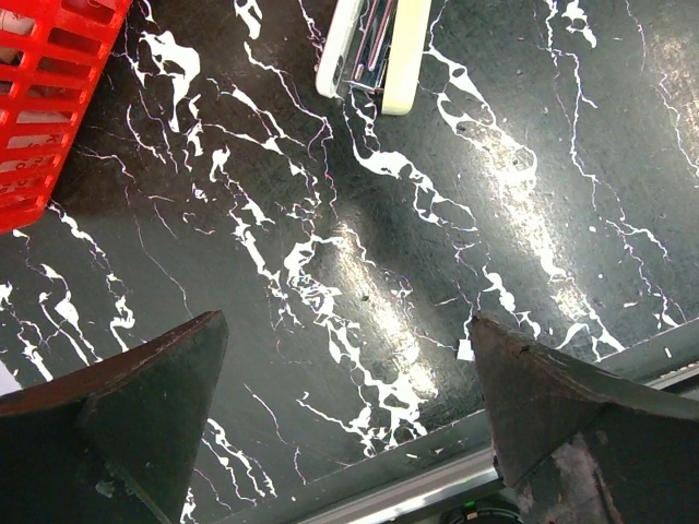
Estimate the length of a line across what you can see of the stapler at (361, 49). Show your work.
True size ≈ 5.0 cm
Opposite edges: (325, 43), (421, 59)
Apparent size = √((421 - 325)² + (59 - 43)²) = 97 px
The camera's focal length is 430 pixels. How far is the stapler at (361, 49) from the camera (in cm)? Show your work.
Distance from the camera = focal length · true size / apparent size = 430 · 5.0 / 97 = 22.2 cm
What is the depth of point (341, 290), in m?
0.28
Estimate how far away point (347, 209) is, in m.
0.26
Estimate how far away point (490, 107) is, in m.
0.24
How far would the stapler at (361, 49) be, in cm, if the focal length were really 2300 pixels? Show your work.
Distance from the camera = focal length · true size / apparent size = 2300 · 5.0 / 97 = 118.6 cm
